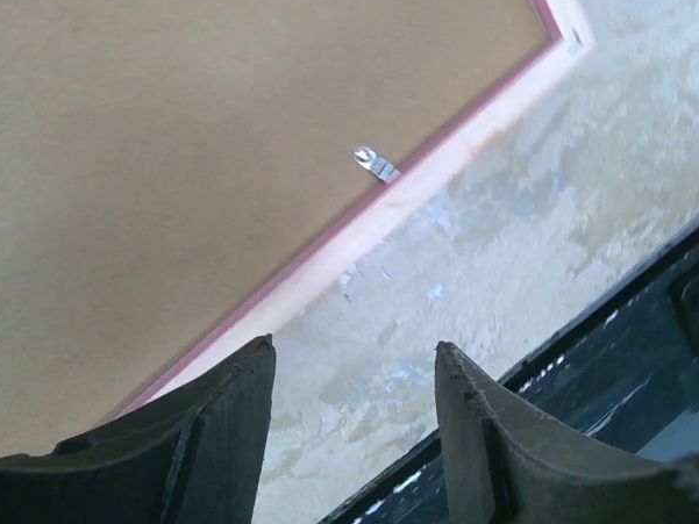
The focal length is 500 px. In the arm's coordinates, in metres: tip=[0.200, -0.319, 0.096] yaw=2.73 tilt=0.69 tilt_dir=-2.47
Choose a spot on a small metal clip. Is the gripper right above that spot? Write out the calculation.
Small metal clip: at (369, 159)
Spot straight below the gripper: (306, 292)
Gap right in the image ≈ 0.030 m
Gap up in the image ≈ 0.052 m
Image right, in the arm's axes = (cos(yaw), sin(yaw)) = (cos(2.73), sin(2.73)) = (-0.916, 0.400)
Image up, in the arm's axes = (-sin(yaw), cos(yaw)) = (-0.400, -0.916)
Move = gap right × image right + gap up × image up = 0.030 × (-0.916, 0.400) + 0.052 × (-0.400, -0.916) = (-0.048, -0.036) m
New position = tip + move = (0.200, -0.319) + (-0.048, -0.036) = (0.152, -0.355) m
Distance to move = √((-0.048)² + (-0.036)²) = 0.060 m
Lined up (within 0.02 m)? 0.060 ≥ 0.02, so no
